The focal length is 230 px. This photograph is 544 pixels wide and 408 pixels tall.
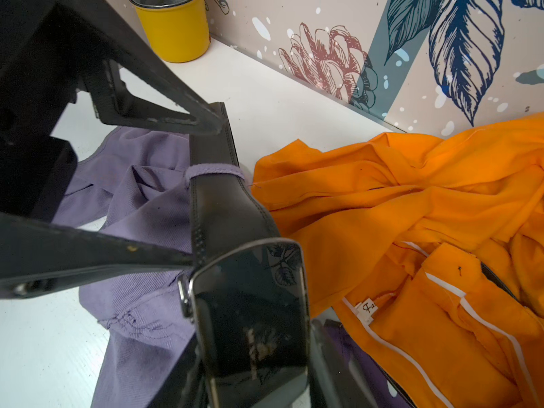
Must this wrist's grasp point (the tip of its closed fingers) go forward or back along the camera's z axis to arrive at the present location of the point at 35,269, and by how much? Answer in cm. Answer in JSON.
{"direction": "back", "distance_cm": 3.2}

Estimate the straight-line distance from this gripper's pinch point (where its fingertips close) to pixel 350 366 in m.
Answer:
0.240

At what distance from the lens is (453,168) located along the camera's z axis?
34.6 cm

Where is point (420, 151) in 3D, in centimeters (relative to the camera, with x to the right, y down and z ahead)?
(25.5, -8.4, 41.0)

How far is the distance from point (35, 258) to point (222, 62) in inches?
25.08

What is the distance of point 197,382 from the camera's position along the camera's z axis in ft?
0.232

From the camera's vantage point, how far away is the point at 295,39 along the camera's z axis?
0.544m

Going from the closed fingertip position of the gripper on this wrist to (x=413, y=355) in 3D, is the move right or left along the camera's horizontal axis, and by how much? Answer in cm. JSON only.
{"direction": "right", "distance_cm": 17.4}

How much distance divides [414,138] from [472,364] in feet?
1.025

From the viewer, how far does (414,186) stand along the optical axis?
341 mm

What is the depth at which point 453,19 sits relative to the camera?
37.0 cm

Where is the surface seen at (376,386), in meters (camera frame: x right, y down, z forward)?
(0.121, 0.199, 0.278)

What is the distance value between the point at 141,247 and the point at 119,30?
0.304 ft

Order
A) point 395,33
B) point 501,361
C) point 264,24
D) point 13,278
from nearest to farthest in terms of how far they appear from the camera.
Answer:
point 13,278
point 501,361
point 395,33
point 264,24

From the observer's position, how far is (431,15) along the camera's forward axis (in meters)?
0.382

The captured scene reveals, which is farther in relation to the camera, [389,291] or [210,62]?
[210,62]

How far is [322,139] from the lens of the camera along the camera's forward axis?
469 mm

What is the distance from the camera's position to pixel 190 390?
0.217 feet

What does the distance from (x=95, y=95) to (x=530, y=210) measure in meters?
0.479

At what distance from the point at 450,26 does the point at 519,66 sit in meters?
0.113

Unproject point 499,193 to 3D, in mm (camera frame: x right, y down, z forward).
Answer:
(283, -12, 302)

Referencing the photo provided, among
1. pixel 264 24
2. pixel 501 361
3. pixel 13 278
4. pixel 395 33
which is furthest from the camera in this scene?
pixel 264 24

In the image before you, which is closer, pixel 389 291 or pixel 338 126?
pixel 389 291

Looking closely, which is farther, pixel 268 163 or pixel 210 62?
pixel 210 62

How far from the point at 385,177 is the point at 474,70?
229 millimetres

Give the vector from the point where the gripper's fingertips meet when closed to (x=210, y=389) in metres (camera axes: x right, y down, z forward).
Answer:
(-0.015, 0.005, -0.023)

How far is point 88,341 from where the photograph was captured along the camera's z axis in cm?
28.9
